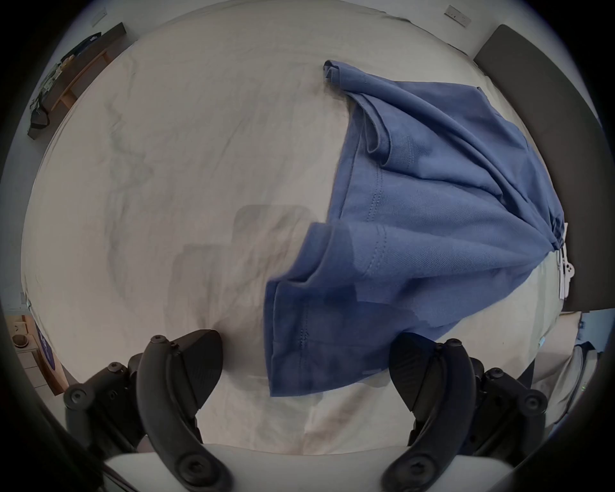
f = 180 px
Operator: Tell me the distance from the camera to the surface at (315, 123). Report lengths in cm.
Robot: ~10.4 centimeters
Operator: How far away from the viewer does the surface at (239, 96) sit, in cm?
Robot: ~10.1 centimeters
Operator: Give me the range from the camera to the surface at (176, 155). Report lengths in cm.
Robot: ~9.4 centimeters
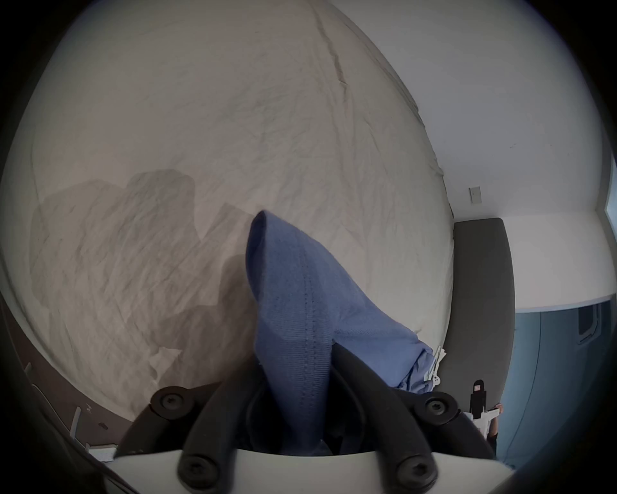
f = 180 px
Operator: Tell me the distance from the camera to the surface at (432, 333). Report lengths in cm.
Robot: ~58.8 centimeters
Operator: How far away from the viewer does the surface at (210, 143) sit, in cm?
Robot: ~11.0 centimeters
Operator: Give me the range from the camera to the surface at (463, 307). Report lengths in cm.
Robot: ~89.1 centimeters
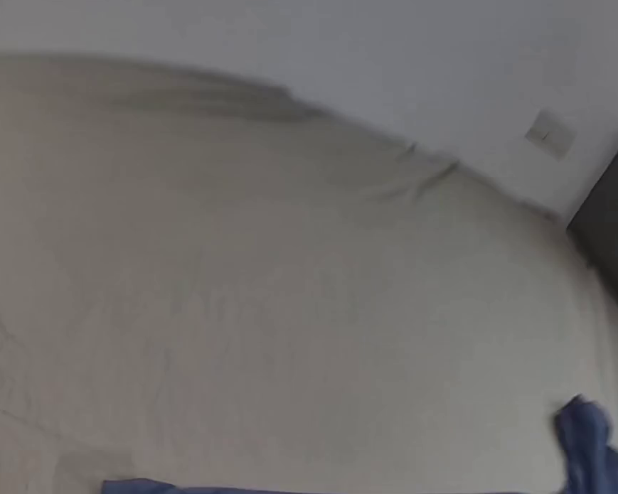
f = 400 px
Operator: Tell me the distance from the camera to the surface at (367, 62). Report lengths in cm.
Robot: ~106.5 centimeters
Operator: How far away from the viewer does the surface at (219, 254) sit, in cm?
Robot: ~42.9 centimeters
Operator: Give me the range from the camera to the surface at (523, 190). Report lengths in cm.
Robot: ~128.6 centimeters
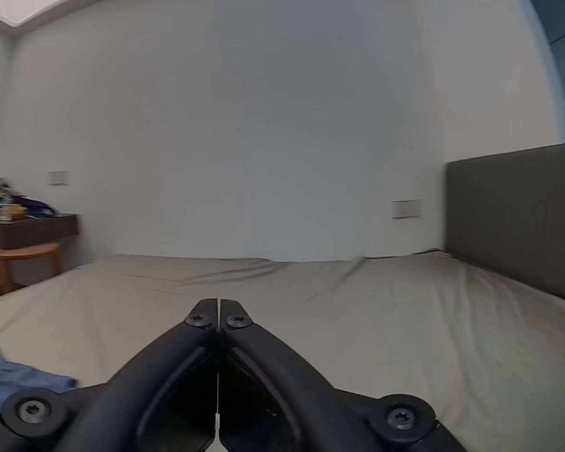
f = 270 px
Operator: Tell me the distance from the camera to the surface at (373, 216). Report lengths in cm.
Robot: ~145.0 centimeters
Operator: How far away from the viewer does the surface at (15, 209) sit, in cm?
Robot: ~95.6 centimeters
Operator: Give me the range from the camera to the surface at (368, 188). Report lengths in cm.
Robot: ~142.9 centimeters
